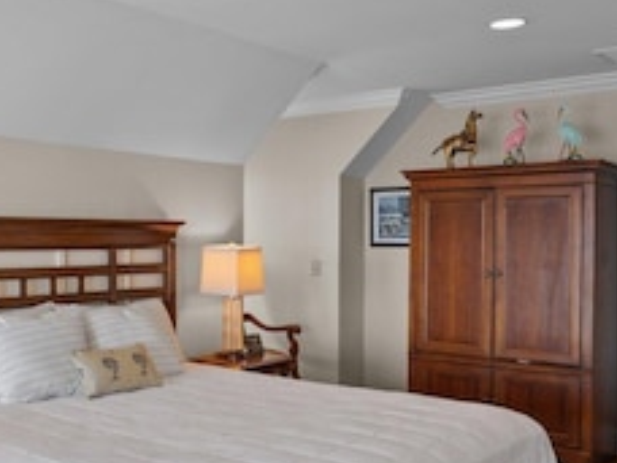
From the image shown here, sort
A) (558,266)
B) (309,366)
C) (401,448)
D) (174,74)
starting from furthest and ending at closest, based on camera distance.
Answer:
(309,366)
(558,266)
(174,74)
(401,448)

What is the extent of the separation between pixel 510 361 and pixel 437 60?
1.90 meters

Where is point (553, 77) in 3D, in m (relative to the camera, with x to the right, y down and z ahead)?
(1.47, -0.96, 5.66)

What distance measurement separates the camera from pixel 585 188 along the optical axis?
17.2 feet

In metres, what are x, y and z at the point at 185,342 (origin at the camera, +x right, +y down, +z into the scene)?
(-0.79, 0.70, 5.14)

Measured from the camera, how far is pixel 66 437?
9.07 ft

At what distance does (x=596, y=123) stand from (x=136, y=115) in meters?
3.06

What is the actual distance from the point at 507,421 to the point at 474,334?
89.2 inches

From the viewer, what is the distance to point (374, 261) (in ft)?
20.9

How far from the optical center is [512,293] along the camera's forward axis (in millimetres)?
5435

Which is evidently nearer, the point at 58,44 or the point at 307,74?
the point at 58,44

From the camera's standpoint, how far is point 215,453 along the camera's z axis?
2.65m

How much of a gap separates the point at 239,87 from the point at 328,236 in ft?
5.51

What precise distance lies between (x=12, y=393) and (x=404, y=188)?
12.1 ft

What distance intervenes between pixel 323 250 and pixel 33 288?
260 cm

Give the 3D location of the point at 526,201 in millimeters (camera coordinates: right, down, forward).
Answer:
(1265, -172, 5410)

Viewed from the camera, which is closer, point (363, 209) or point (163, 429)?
point (163, 429)

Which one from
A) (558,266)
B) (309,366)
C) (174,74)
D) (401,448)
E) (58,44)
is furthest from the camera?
(309,366)

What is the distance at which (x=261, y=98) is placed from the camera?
5.05 metres

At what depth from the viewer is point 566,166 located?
5264 millimetres

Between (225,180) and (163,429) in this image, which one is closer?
(163,429)

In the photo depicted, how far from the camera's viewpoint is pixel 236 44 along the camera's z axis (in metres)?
4.43

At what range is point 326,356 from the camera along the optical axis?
6.22 metres
